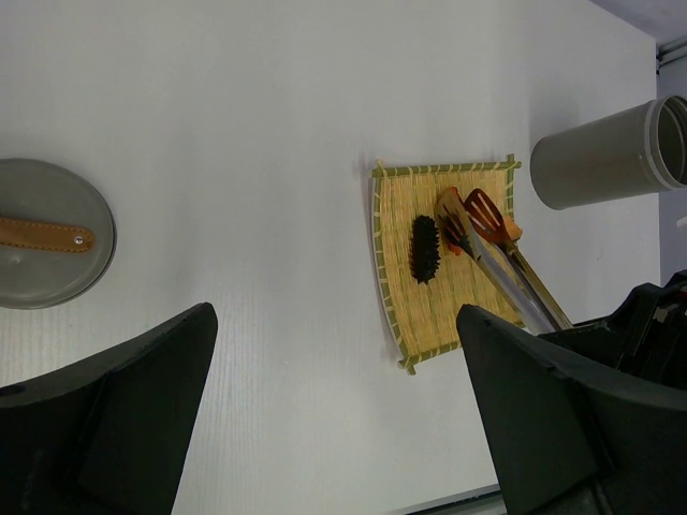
Tell me the distance from the viewpoint to the point at [23, 46]. No need to be exact. Answer: 0.31 metres
Need to know the nearer one: the point at [348, 348] or the point at [462, 363]. Answer: the point at [348, 348]
How much distance separates the camera from the point at [274, 400]? No need to be exact. Answer: 0.38 metres
Find the distance between the point at [462, 363] and the point at [644, 292]. No need to be exact. Answer: 0.24 metres
From the camera's viewpoint, is the point at [148, 499] closer in than the point at [321, 58]? Answer: yes
Determine whether the point at [644, 292] is positioned at a distance of less than 0.1 metres from the camera. Answer: no
how far apart the point at [321, 58] and the point at [274, 400]
No need to be exact. Answer: 0.34 metres
